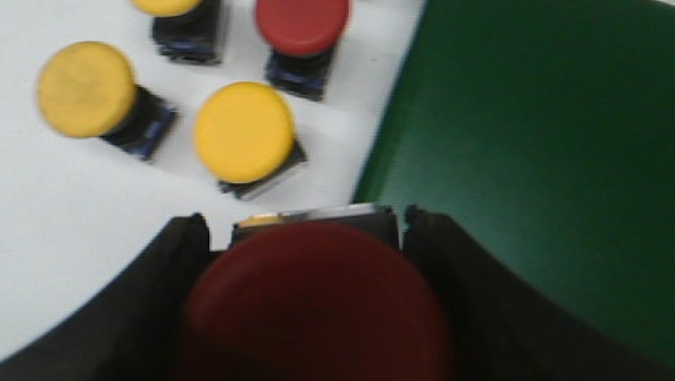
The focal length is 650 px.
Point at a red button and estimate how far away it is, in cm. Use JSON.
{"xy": [313, 336], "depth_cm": 8.3}
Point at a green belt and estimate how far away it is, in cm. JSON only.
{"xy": [551, 154], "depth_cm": 24.2}
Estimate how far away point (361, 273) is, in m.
0.084
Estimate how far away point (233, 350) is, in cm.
8.3
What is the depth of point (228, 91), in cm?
24.6
